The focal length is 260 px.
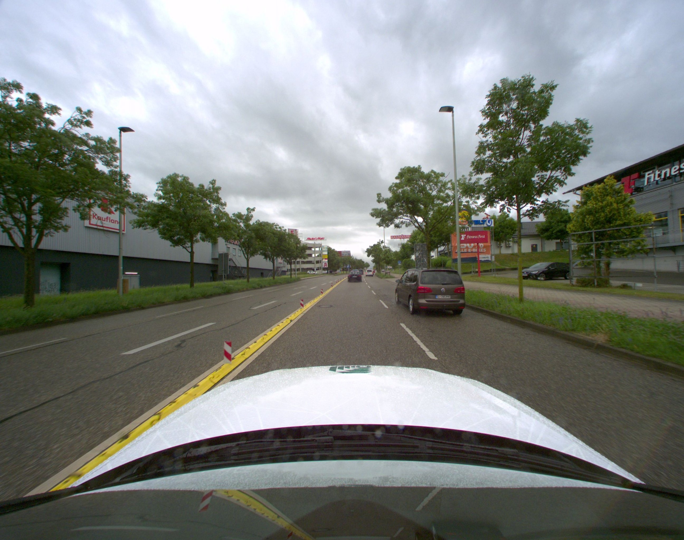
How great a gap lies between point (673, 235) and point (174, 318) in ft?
122

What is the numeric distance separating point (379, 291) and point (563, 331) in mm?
12652

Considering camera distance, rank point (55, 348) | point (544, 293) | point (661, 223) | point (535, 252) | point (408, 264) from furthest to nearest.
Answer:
point (408, 264)
point (535, 252)
point (661, 223)
point (544, 293)
point (55, 348)

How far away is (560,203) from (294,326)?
9.30m

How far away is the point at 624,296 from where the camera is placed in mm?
10255

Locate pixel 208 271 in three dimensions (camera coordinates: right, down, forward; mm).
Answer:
(-24163, 472, 44725)

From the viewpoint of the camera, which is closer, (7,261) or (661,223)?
(7,261)

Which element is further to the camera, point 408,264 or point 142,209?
point 408,264

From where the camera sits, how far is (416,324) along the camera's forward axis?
282 inches

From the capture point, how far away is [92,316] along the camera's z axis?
10.8 m

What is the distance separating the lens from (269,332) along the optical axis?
6.05 m

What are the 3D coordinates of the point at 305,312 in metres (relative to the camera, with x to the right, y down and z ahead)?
(-1.51, 1.59, 9.33)

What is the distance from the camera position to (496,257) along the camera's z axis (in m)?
42.7

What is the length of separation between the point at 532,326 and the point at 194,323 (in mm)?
9899

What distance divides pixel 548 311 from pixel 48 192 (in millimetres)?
16929

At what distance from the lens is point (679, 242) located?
20538mm

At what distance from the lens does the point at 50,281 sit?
22252mm

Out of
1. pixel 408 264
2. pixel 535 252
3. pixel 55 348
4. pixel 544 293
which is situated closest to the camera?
pixel 55 348

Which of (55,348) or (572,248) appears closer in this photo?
(55,348)

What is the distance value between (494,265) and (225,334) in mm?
43141

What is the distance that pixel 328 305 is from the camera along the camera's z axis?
11.2m

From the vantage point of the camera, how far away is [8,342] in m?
6.89

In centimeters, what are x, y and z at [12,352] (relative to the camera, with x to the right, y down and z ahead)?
(-752, 188, 576)
